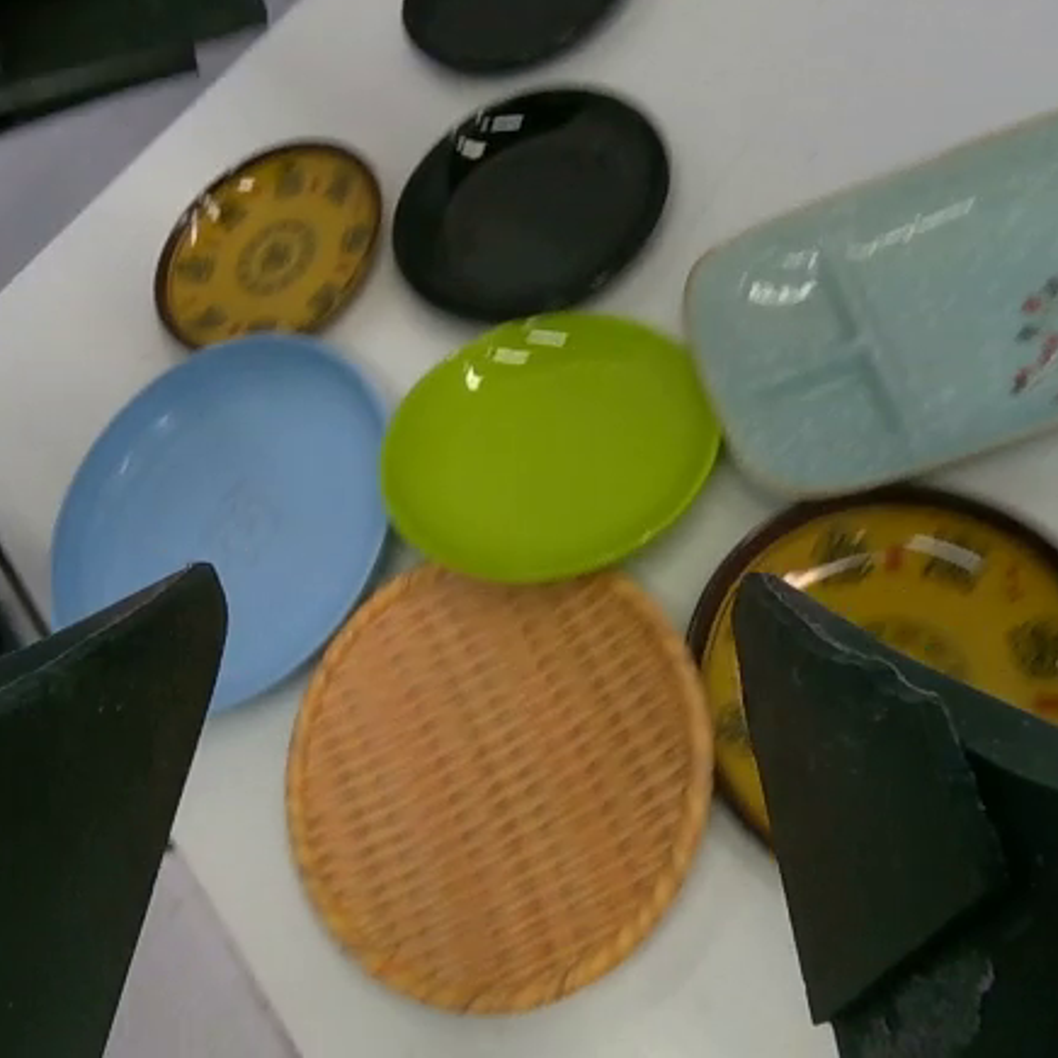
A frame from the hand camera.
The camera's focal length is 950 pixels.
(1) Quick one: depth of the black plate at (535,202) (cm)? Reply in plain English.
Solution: The distance from the camera to the black plate at (535,202) is 49.9 centimeters.
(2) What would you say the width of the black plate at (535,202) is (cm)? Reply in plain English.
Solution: The true width of the black plate at (535,202) is 14.3 centimeters.
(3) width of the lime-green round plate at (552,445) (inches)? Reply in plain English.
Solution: The real-world width of the lime-green round plate at (552,445) is close to 5.8 inches.
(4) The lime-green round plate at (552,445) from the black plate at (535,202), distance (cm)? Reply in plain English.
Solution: distance from the lime-green round plate at (552,445) to the black plate at (535,202) is roughly 14.6 centimeters
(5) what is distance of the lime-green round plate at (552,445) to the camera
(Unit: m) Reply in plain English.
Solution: The range from the camera to the lime-green round plate at (552,445) is 0.435 meters.
